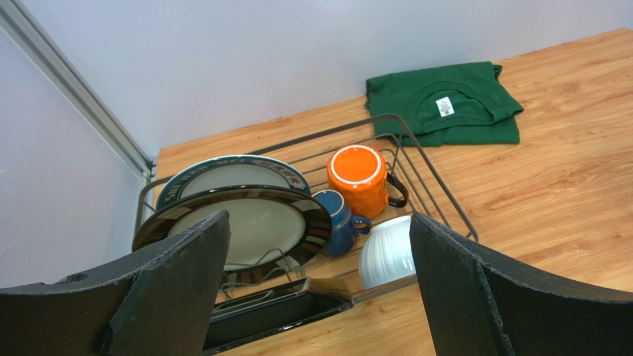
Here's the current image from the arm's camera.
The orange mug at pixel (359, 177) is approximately 7.0 centimetres in width.
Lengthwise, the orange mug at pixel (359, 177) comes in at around 11.2 centimetres.
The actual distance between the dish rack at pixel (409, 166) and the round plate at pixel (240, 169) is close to 31.8 centimetres.
